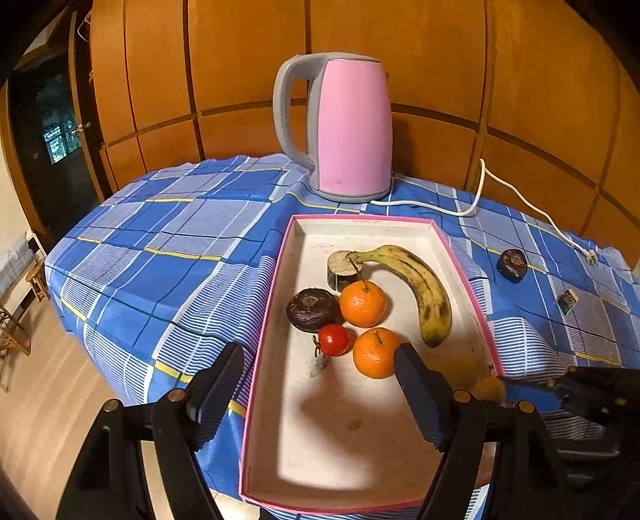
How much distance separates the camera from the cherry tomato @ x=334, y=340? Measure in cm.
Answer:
18.0 cm
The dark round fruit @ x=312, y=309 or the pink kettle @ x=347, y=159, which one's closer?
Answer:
the dark round fruit
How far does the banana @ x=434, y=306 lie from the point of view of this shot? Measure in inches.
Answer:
7.5 in
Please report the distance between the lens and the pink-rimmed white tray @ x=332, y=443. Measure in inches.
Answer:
5.6 in
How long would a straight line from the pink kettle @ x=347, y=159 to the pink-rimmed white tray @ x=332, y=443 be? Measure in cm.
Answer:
34.6 cm
